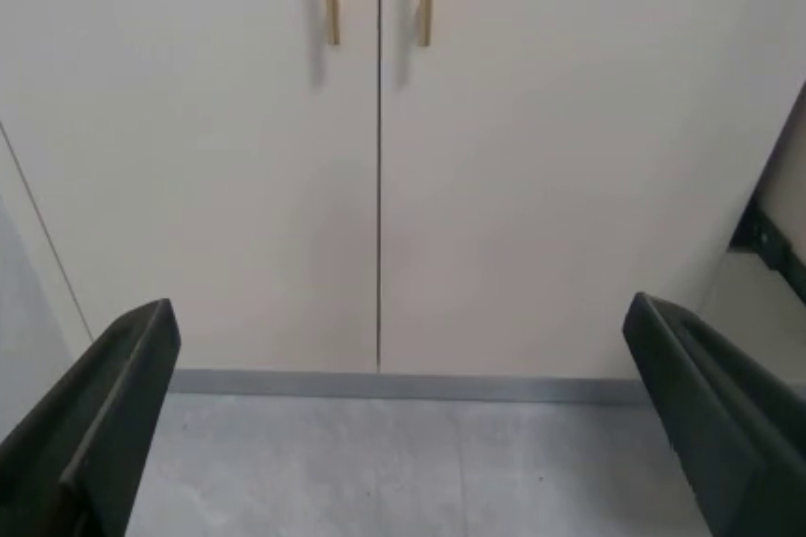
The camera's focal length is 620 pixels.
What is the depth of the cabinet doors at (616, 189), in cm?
70.2
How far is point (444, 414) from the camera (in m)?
1.017
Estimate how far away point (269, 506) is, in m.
0.876
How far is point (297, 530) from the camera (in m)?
0.847
